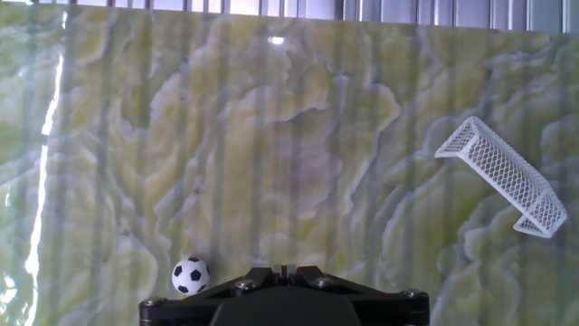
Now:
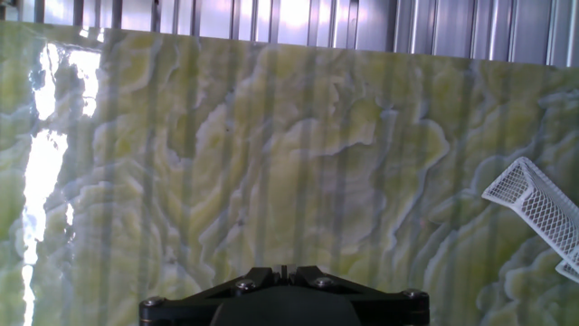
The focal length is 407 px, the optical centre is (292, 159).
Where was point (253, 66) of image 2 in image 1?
[206, 36]
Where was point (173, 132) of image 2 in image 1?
[127, 102]
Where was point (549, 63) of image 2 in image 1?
[492, 27]
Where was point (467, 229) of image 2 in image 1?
[422, 190]
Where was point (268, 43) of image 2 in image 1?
[220, 13]
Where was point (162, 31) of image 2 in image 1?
[117, 5]
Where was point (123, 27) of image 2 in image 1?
[79, 3]
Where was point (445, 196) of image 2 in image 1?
[399, 158]
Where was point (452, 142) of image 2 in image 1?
[403, 105]
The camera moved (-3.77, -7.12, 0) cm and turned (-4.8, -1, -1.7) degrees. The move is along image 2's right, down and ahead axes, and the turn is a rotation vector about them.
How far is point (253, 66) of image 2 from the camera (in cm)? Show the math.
Match in image 1: (206, 36)
Lens distortion: small
With the camera's turn undone = (206, 36) rotated by (4.8, 1, 1.7) degrees = (215, -4)
Shift in y = -4 - 66 = -70 px
Pixels from centre = -4 - 159 = -163 px
Depth = (focal length · move down - pixels from centre · move ahead) / shift = (407 · (-7.12) - (-163) · 0) / (-70) = (-2897.84 - 0) / (-70) = -2897.84 / (-70) = 41.4 cm
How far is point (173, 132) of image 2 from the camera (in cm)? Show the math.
Match in image 1: (127, 102)
Lens distortion: small
With the camera's turn undone = (127, 102) rotated by (4.8, 1, 1.7) degrees = (135, 62)
Shift in y = 62 - 132 = -70 px
Pixels from centre = 62 - 159 = -97 px
Depth = (focal length · move down - pixels from centre · move ahead) / shift = (407 · (-7.12) - (-97) · 0) / (-70) = (-2897.84 - 0) / (-70) = -2897.84 / (-70) = 41.4 cm
